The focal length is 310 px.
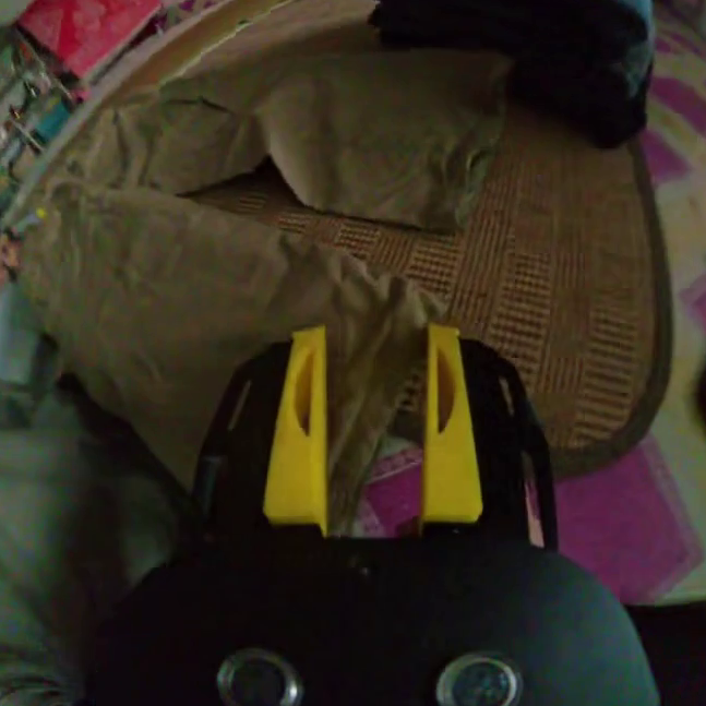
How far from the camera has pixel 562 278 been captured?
19.5 cm

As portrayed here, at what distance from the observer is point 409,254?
0.756ft

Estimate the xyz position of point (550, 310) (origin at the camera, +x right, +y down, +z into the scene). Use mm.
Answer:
(141, -29, 191)

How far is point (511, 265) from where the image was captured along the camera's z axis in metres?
0.207

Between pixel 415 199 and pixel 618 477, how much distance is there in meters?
0.267

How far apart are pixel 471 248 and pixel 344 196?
0.124 meters

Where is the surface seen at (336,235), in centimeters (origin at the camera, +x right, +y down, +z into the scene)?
(-1.5, -10.0, 25.2)

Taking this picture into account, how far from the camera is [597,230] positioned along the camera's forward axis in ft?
0.647

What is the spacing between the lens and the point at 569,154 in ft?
0.729

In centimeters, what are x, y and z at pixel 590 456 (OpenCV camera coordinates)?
(15.4, 7.1, 15.9)

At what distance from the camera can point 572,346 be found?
0.180m

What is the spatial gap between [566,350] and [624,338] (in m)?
0.053

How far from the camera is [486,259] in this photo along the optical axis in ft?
0.700

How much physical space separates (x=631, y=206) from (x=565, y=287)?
0.442 ft

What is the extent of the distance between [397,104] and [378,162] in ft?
0.329

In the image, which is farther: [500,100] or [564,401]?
[500,100]

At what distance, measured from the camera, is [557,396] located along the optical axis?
175mm

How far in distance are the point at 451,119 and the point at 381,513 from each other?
1.177ft

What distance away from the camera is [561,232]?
8.05 inches
